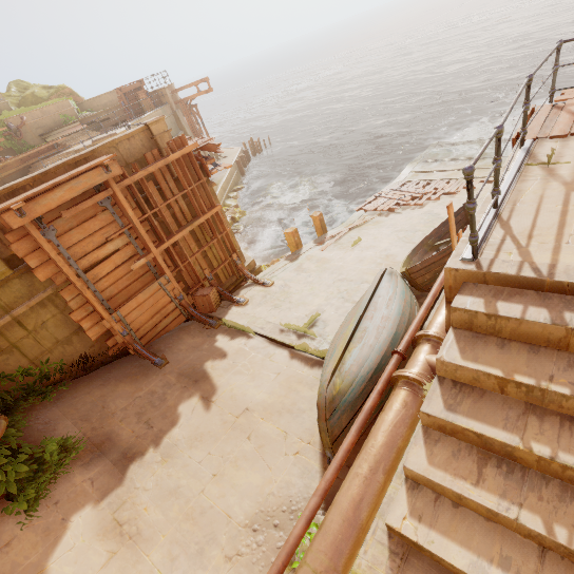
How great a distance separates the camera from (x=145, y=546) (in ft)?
16.9

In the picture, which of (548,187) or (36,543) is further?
(36,543)

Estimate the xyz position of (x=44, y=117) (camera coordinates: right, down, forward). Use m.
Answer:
(-16.75, -11.64, 24.37)

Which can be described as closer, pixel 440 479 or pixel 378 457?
pixel 440 479

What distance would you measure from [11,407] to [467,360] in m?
9.18

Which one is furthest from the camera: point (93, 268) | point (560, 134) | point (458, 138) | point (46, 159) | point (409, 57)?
point (409, 57)

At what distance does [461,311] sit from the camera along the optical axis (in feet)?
11.0

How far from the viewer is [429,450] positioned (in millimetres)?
3098

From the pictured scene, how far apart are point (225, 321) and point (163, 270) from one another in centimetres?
228

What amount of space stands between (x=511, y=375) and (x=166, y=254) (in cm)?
920

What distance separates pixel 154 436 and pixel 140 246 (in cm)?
506

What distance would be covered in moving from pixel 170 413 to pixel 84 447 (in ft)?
5.72

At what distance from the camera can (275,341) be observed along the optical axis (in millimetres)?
8679

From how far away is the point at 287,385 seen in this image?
7246mm

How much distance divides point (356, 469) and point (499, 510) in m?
1.95

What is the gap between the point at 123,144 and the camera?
8977 mm

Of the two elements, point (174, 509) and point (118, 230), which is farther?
point (118, 230)

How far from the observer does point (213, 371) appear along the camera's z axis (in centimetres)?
805

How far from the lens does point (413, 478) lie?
3.10m

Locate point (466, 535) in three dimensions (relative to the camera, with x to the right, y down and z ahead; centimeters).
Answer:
(150, 207, 267)

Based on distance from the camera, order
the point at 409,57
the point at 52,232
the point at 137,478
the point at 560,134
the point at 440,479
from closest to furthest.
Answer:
the point at 440,479
the point at 560,134
the point at 137,478
the point at 52,232
the point at 409,57

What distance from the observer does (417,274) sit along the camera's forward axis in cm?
855

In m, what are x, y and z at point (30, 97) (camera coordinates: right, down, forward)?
(-20.72, -15.18, 28.52)
